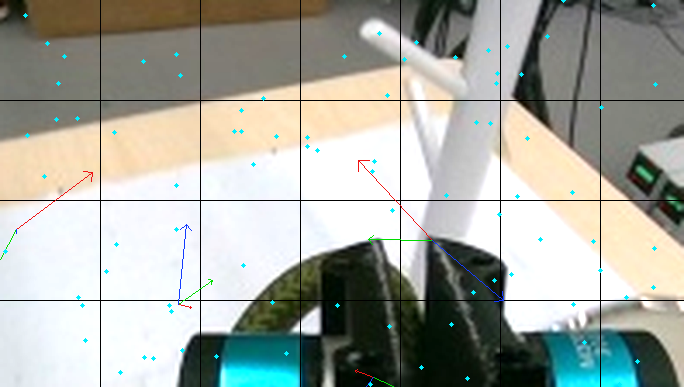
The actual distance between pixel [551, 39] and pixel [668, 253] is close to 1793 millimetres.
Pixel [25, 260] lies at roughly 372 millimetres from the camera.
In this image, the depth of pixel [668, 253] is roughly 454 millimetres.
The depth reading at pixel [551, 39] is 2146 millimetres.
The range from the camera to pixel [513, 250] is 422 millimetres.
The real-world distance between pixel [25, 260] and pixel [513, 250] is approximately 259 millimetres.
